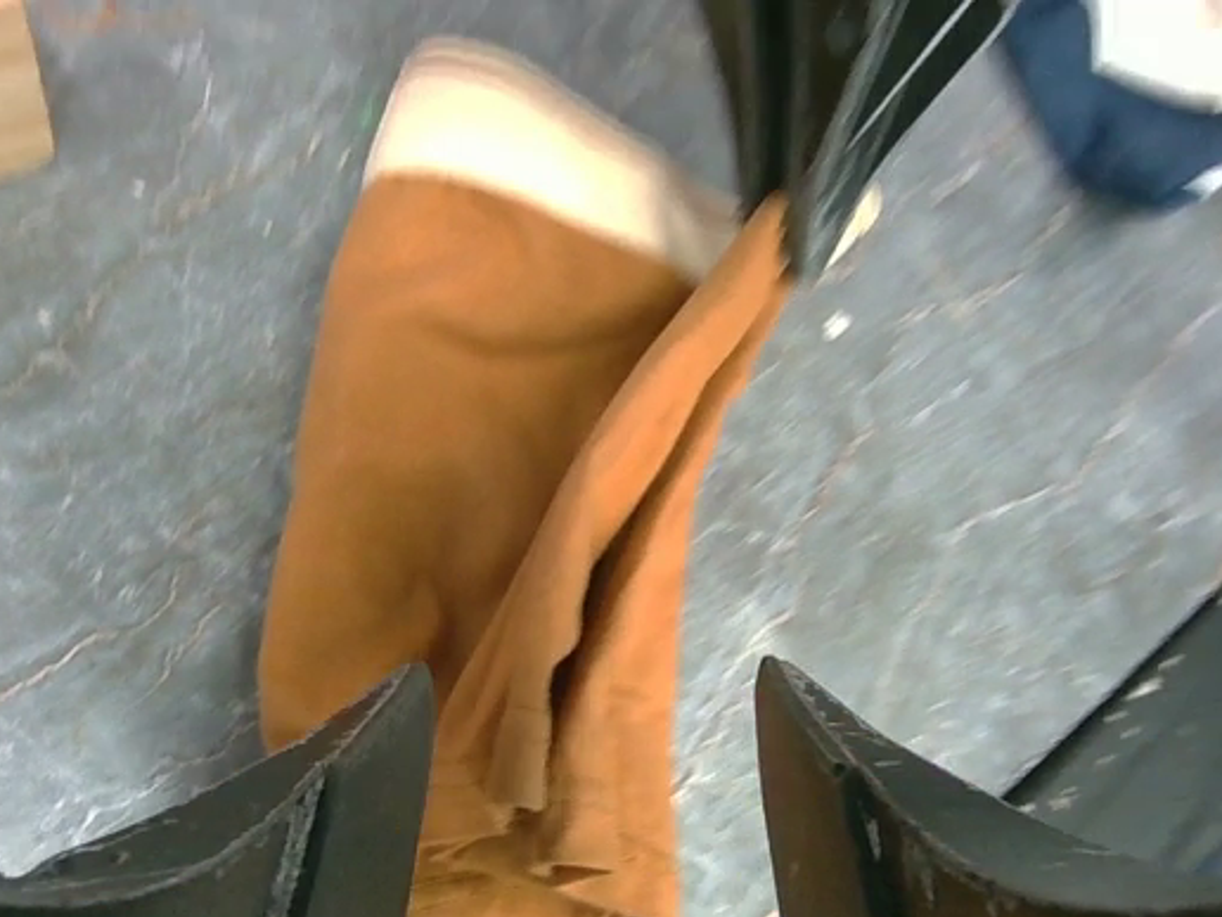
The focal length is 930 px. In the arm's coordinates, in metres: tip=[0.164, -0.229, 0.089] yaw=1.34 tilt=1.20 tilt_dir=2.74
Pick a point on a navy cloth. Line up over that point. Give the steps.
Navy cloth: at (1135, 148)
Spot straight below the gripper: (520, 716)
Gap right in the image: about 0.237 m
Gap up in the image: about 0.222 m
Image right, in the arm's axes = (cos(yaw), sin(yaw)) = (cos(1.34), sin(1.34)) = (0.229, 0.973)
Image up, in the arm's axes = (-sin(yaw), cos(yaw)) = (-0.973, 0.229)
Move = gap right * image right + gap up * image up = 0.237 * (0.229, 0.973) + 0.222 * (-0.973, 0.229) = (-0.162, 0.281) m
Target = tip + move = (0.164, -0.229) + (-0.162, 0.281) = (0.002, 0.052) m
Distance to move = sqrt((-0.162)^2 + 0.281^2) = 0.324 m
Lined up to begin with (within 0.02 m)? 0.324 >= 0.02, so no
